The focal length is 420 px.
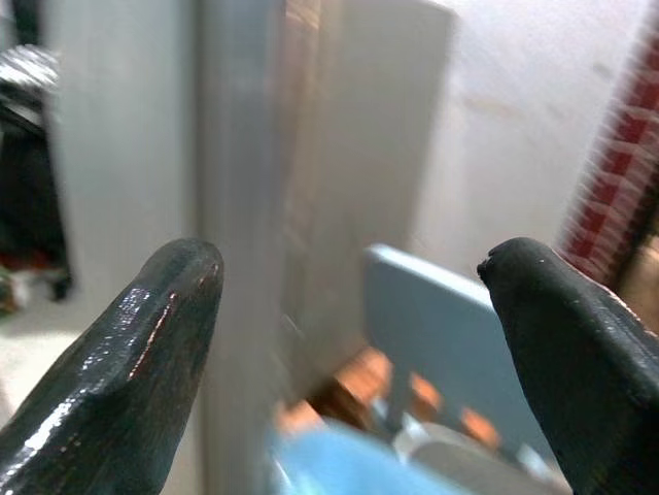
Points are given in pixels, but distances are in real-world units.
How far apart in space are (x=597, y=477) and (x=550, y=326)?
2.5cm

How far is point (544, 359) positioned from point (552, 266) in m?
0.02

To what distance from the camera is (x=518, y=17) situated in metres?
0.76

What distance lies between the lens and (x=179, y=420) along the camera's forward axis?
7.6 centimetres

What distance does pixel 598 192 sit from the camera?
0.72 meters

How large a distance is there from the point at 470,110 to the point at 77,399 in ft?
3.00

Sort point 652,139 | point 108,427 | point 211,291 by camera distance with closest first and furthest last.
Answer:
point 108,427
point 211,291
point 652,139

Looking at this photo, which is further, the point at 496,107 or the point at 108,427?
the point at 496,107

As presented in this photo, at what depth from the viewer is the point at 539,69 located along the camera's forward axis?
752 mm

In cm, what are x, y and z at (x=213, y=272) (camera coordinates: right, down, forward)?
(-2.5, 0.7, 9.0)

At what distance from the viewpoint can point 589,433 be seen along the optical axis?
0.07m

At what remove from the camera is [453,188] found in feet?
3.02

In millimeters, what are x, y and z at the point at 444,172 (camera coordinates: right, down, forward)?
(258, -154, 927)

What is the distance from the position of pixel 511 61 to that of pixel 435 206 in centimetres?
33.0

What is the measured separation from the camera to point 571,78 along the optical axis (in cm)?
71.7

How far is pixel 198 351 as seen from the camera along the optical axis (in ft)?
0.27

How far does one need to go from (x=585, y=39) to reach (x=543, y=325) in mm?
803

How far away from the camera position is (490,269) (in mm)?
101

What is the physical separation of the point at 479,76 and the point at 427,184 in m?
0.25

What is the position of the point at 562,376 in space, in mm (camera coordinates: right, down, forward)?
(42, 24, 73)

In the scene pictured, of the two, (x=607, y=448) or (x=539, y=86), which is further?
(x=539, y=86)

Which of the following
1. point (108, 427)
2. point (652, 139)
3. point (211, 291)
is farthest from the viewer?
point (652, 139)
